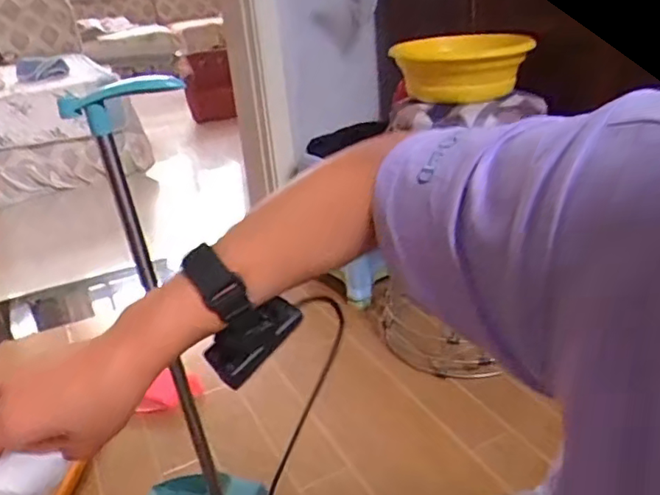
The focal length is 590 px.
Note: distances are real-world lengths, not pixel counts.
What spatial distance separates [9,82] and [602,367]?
2501mm

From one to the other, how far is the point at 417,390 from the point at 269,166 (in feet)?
2.635

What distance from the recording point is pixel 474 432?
41.46 inches

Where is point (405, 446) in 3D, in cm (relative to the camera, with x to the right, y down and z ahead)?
(13.4, 35.3, 103.9)

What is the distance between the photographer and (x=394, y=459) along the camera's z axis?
102.0 centimetres

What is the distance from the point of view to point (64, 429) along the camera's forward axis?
357 mm

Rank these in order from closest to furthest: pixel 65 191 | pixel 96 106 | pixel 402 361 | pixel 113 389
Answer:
pixel 113 389
pixel 96 106
pixel 402 361
pixel 65 191

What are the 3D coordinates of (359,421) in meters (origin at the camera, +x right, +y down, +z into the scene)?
(0.054, 0.321, 1.081)

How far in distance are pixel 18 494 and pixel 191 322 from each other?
0.455 feet

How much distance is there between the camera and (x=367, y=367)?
1.205 meters

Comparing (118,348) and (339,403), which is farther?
(339,403)

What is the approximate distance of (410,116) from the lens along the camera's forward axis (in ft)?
3.546

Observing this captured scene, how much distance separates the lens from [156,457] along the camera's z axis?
1038 millimetres

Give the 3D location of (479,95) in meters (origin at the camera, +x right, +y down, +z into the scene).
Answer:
(0.268, -0.272, 1.050)

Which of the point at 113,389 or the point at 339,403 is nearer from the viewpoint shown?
the point at 113,389

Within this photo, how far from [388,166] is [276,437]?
0.883 metres

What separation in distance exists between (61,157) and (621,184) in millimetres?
2297

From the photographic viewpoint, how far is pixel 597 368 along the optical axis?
0.260 metres

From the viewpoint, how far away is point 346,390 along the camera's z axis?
1144mm

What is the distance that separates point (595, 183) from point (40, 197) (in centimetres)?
225.4

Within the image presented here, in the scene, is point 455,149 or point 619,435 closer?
point 619,435

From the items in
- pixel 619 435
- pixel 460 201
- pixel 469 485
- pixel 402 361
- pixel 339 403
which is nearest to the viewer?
pixel 619 435

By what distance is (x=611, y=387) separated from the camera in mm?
260
